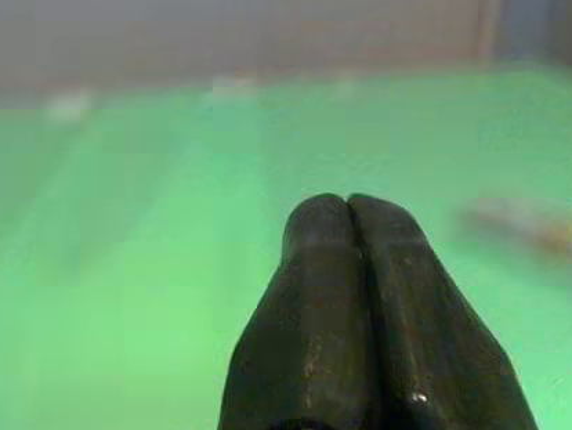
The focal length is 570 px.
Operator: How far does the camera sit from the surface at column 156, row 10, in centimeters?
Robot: 82.1 cm
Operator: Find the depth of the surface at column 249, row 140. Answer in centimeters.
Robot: 46.7 cm
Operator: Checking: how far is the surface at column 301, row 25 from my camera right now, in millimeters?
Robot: 875 mm
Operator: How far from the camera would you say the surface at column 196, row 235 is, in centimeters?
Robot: 33.3 cm
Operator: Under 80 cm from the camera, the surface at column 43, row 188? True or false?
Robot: true
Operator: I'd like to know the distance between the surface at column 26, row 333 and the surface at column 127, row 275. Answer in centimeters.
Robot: 5.6 cm
